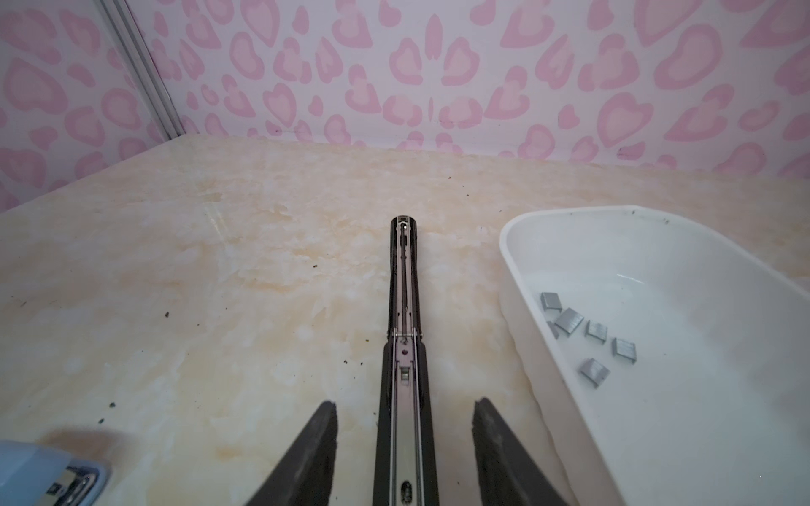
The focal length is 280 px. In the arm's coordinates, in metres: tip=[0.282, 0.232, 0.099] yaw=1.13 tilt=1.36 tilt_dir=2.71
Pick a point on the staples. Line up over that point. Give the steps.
Staples: at (596, 330)
Going straight down, the gripper lands at: (406, 480)
Offset right in the image ≈ 0.150 m
Offset up in the image ≈ 0.095 m
Image right, in the arm's axes = (cos(yaw), sin(yaw)) = (cos(1.13), sin(1.13)) = (0.427, 0.904)
Image up, in the arm's axes = (-sin(yaw), cos(yaw)) = (-0.904, 0.427)
Move = offset right · image right + offset up · image up = 0.150 · (0.427, 0.904) + 0.095 · (-0.904, 0.427) = (-0.022, 0.176) m
Goal = tip + move = (0.282, 0.232) + (-0.022, 0.176) = (0.260, 0.408) m
Distance to move = √((-0.022)² + 0.176²) = 0.177 m
Lined up before moving (within 0.02 m)? 0.177 ≥ 0.02, so no
